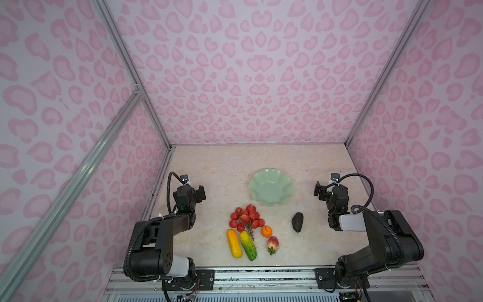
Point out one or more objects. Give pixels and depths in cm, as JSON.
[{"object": "aluminium frame diagonal bar", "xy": [137, 94], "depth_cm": 91.4}, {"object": "aluminium base rail", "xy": [206, 285], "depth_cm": 73.6}]
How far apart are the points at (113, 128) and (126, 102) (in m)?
0.183
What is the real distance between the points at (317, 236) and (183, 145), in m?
0.957
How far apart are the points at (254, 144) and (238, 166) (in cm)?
21.6
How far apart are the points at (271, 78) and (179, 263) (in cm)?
88.5
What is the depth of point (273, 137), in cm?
123.7
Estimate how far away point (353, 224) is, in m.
0.614
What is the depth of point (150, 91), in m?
0.981
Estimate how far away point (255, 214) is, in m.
0.870
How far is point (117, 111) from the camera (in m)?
0.815
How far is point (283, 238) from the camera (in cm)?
85.8
